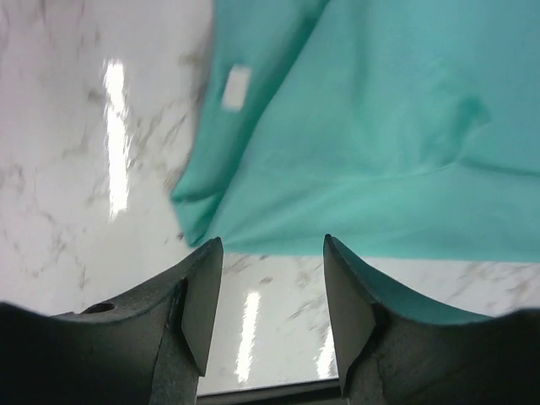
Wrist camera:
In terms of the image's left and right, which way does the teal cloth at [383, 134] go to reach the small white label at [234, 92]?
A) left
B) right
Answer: A) left
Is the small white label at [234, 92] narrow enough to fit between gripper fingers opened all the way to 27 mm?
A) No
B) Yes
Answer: B) Yes
